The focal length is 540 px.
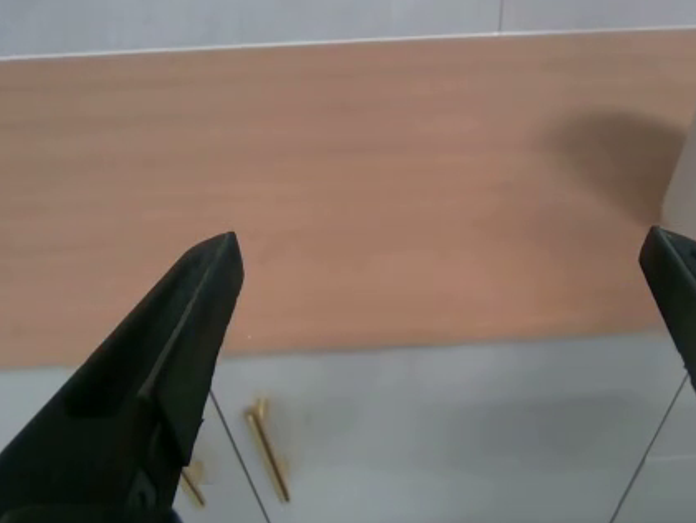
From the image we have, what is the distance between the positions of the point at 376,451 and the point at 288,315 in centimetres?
19.1

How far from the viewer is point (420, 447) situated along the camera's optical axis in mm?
493

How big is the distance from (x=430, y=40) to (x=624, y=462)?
64.4 cm

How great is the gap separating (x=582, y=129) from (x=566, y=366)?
0.29 m

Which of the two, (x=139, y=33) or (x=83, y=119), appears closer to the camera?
(x=83, y=119)

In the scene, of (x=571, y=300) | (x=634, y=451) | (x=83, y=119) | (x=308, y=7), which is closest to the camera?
(x=571, y=300)

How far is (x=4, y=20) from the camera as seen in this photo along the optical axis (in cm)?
81.5

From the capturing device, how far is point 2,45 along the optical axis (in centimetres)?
83.6

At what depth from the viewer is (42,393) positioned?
1.315 ft

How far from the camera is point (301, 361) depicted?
0.39m

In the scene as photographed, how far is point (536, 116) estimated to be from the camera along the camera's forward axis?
1.958 ft

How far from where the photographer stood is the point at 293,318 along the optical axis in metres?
0.38

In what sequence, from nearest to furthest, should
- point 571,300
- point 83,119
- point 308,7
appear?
1. point 571,300
2. point 83,119
3. point 308,7

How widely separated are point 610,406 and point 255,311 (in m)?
0.32

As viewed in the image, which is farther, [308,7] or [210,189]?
[308,7]

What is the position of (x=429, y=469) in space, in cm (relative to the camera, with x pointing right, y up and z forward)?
(8.2, -20.9, 52.6)

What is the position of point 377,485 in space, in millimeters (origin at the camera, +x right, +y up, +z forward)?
(32, -234, 550)

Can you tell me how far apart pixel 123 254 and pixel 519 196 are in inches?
13.60

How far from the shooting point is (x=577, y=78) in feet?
2.21

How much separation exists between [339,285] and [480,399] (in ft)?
0.51

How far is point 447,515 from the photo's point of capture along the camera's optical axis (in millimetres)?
620

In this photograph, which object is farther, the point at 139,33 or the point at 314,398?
the point at 139,33

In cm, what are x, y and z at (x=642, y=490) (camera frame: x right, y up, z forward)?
(35.4, -27.6, 59.6)
